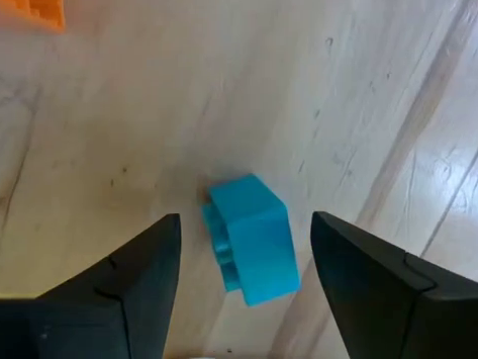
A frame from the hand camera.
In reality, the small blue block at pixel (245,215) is 1.0 in wide.
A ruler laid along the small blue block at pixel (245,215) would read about 1.7 in.
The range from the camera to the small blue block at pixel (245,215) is 4.1 in.
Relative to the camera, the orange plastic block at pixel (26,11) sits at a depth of 3.5 in.
